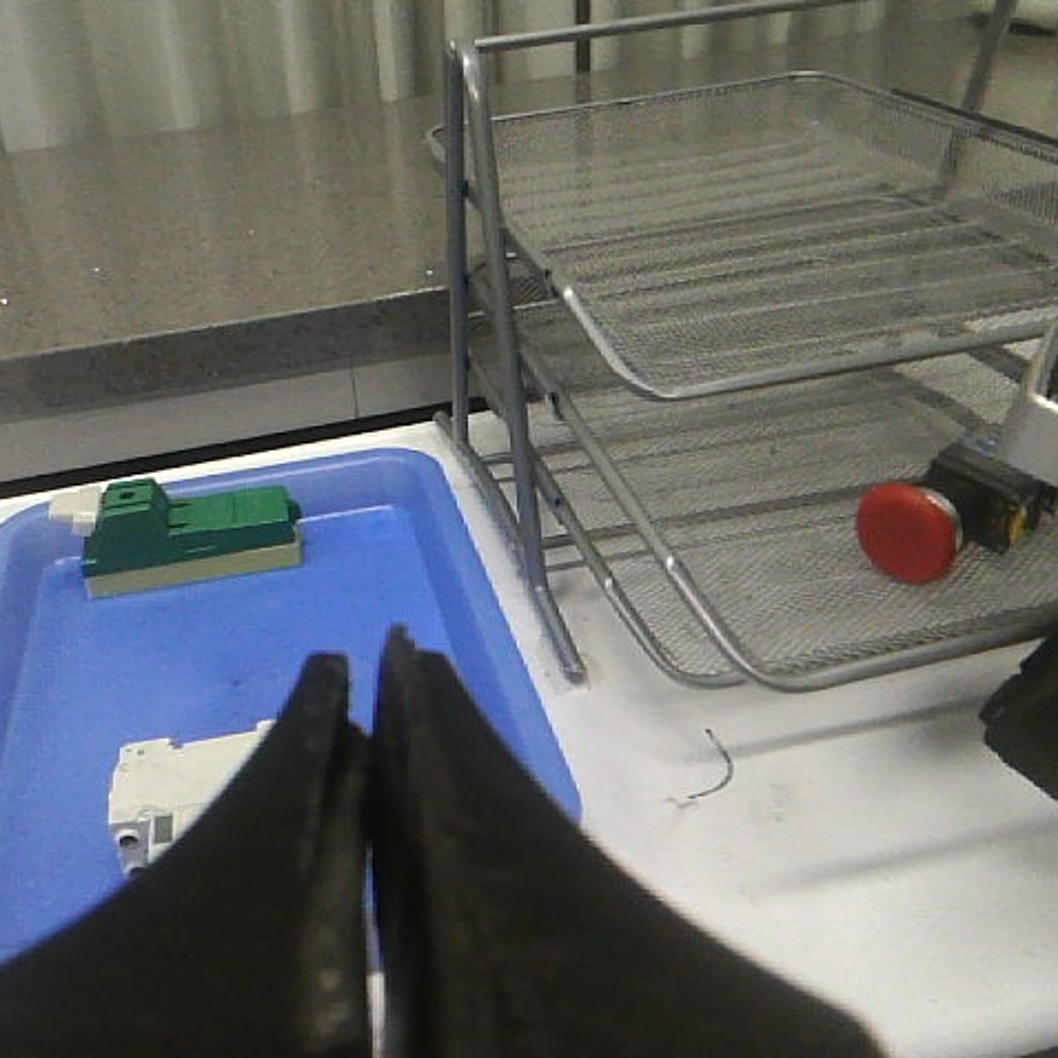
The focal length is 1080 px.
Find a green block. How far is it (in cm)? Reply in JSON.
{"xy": [149, 542], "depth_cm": 58.8}
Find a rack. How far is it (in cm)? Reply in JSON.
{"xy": [741, 298], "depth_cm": 48.2}
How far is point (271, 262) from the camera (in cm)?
78.6
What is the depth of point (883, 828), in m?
0.415
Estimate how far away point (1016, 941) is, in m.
0.369
